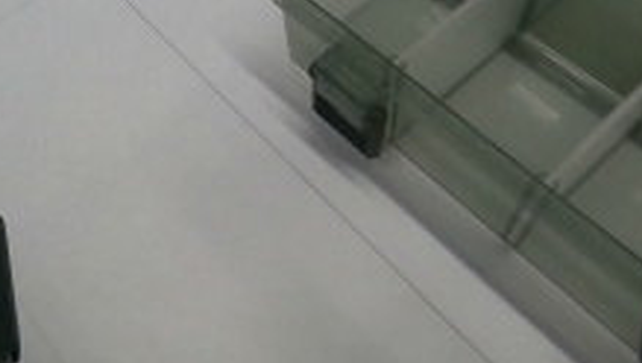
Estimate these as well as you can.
Operator: What's the distance from my viewpoint to the spot at pixel (558,282)?
Robot: 18.0 cm.
Operator: i need the depth for the spot at pixel (435,80)
Robot: That's 19.5 cm.
Operator: How far is the spot at pixel (230,65) from where the picture was taken?
Robot: Maybe 22.4 cm.
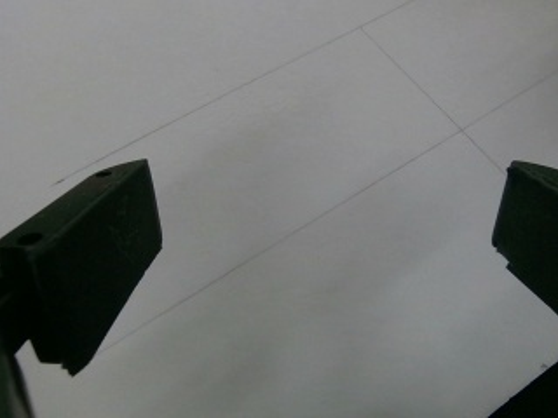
Operator: What's the distance from my viewpoint to the spot at pixel (527,86)?
Robot: 20.3 cm.
Operator: i need the depth for the spot at pixel (346,303)
Robot: That's 16.7 cm.
Operator: How far is the spot at pixel (365,128) from where the picture was taken?
Robot: Maybe 20.3 cm.
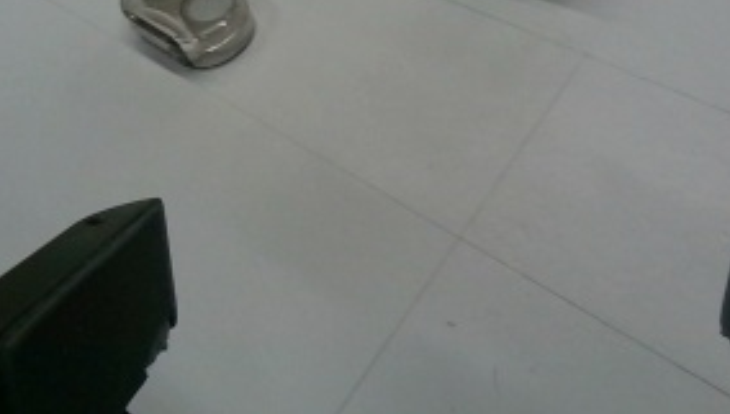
Operator: What's the distance from my viewpoint to the spot at pixel (625,235)?
Robot: 18.3 cm.
Operator: i need the depth for the spot at pixel (551,353)
Robot: That's 17.2 cm.
Operator: How far is the spot at pixel (199,173) from where the picture was taken?
Robot: Maybe 22.5 cm.
